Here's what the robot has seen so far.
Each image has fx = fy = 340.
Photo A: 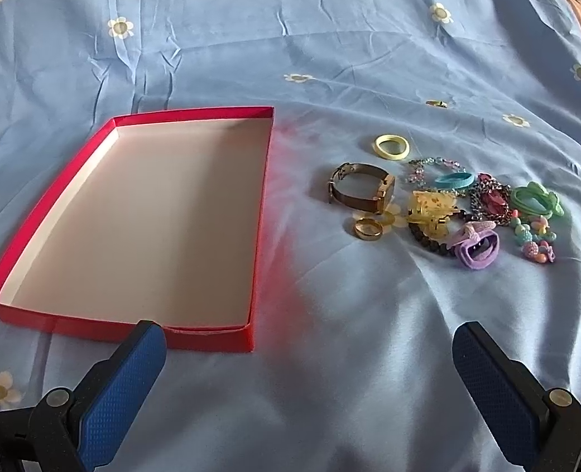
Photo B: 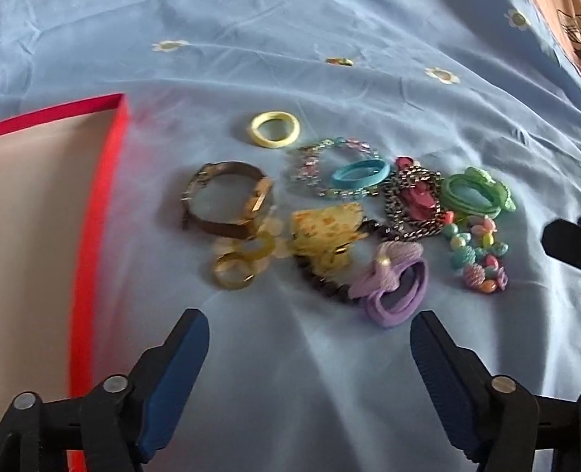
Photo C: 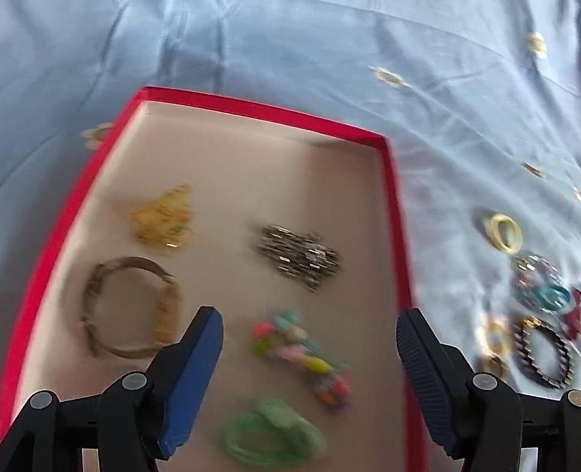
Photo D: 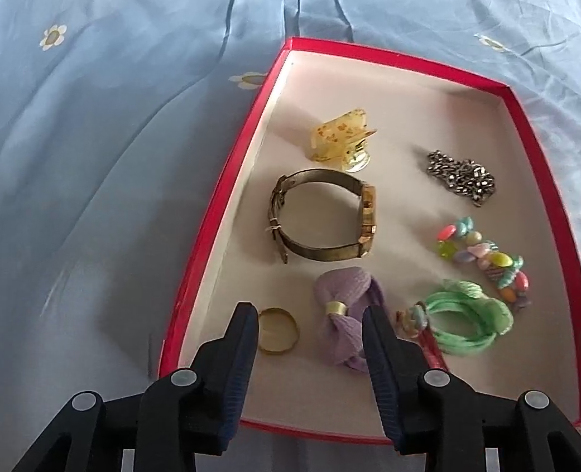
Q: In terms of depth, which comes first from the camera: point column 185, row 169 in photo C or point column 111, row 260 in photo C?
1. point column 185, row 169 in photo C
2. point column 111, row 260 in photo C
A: 2
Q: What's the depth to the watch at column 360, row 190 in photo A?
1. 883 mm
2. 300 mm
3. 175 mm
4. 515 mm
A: 2
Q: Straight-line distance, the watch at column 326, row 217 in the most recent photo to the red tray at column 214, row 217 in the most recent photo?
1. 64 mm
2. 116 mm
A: 1
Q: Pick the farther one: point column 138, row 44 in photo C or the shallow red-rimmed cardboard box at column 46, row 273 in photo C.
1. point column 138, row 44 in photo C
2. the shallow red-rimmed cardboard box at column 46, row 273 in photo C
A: 1
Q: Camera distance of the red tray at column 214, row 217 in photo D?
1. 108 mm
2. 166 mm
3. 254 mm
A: 2
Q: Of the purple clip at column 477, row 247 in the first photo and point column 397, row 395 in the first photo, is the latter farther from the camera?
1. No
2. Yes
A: 1
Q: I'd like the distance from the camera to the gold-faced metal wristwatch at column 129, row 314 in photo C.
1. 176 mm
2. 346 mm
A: 1
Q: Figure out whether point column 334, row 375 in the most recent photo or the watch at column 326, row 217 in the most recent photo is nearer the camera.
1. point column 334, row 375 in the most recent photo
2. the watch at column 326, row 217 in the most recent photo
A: 1
